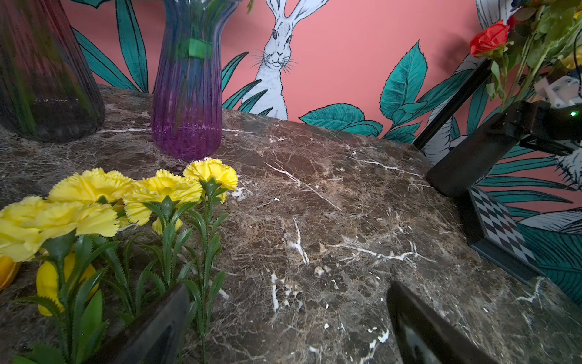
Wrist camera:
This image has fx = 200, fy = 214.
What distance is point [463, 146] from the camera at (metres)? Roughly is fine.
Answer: 0.54
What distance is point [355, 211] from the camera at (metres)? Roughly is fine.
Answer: 0.39
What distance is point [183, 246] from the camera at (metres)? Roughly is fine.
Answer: 0.22
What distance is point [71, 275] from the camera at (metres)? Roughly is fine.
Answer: 0.16
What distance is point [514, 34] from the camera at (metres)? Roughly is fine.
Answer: 0.47
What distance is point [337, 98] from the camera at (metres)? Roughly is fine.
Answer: 0.60
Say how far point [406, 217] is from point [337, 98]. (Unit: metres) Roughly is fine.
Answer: 0.36
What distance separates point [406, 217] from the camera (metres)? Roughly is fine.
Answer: 0.44
